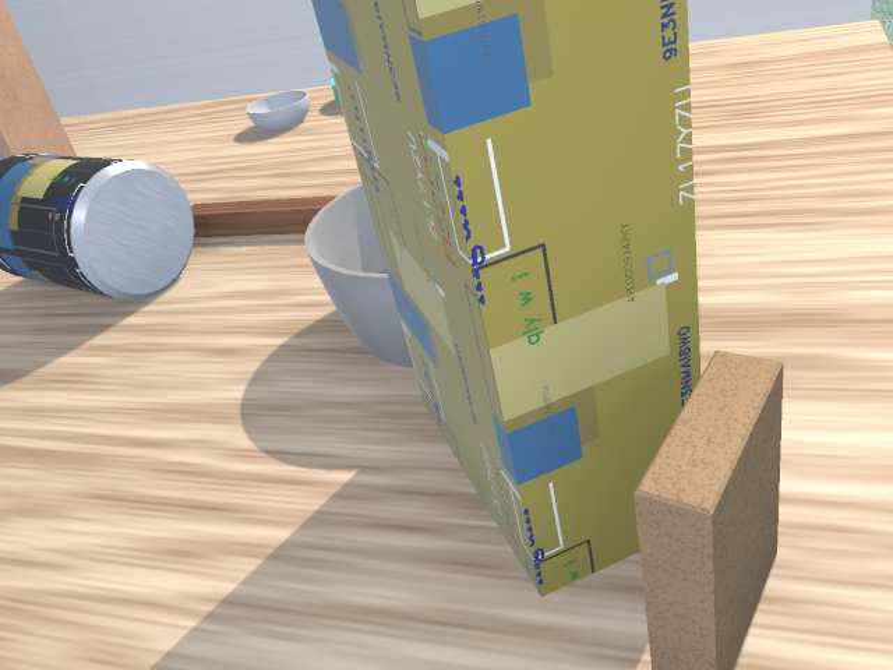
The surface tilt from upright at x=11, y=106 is 0 degrees.
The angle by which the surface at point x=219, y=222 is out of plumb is 0 degrees.
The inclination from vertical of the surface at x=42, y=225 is 29 degrees.
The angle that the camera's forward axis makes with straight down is 57 degrees.
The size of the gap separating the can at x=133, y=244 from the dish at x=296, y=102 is 17.8 cm.
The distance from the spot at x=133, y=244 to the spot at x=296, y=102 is 30.4 cm.
